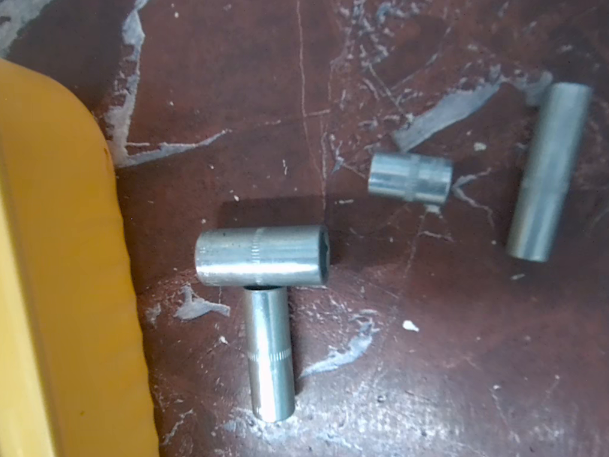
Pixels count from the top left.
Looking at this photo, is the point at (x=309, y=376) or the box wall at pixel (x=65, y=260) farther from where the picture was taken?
The point at (x=309, y=376)
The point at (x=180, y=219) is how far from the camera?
About 165 millimetres
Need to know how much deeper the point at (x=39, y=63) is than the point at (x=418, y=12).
About 36 millimetres
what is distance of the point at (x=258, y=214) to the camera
About 156 millimetres
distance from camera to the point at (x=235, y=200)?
About 158 millimetres
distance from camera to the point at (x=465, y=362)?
About 144 millimetres
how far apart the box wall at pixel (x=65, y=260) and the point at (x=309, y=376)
About 97 millimetres
